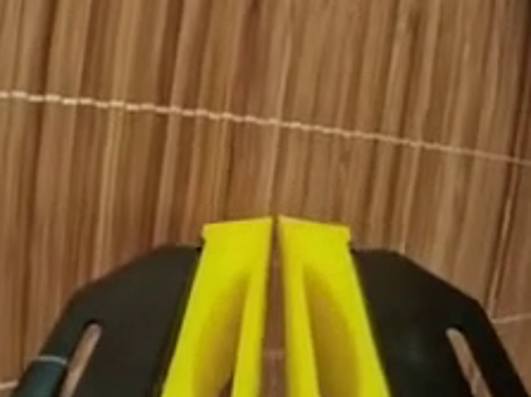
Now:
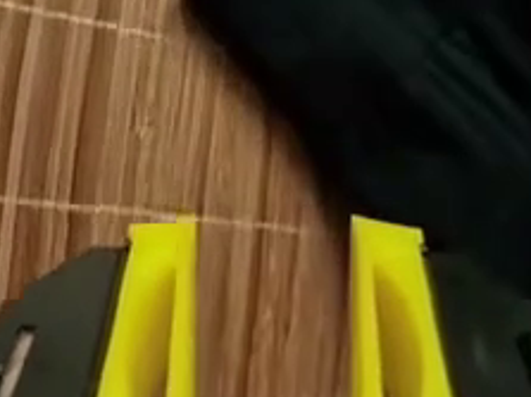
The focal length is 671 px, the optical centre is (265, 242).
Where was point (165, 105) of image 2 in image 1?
out of view
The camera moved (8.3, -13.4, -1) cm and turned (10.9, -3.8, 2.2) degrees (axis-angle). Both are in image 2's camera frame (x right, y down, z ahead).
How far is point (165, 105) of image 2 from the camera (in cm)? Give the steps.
In image 1: out of view, so can't triangulate
Depth by eye ~ 23.2 cm
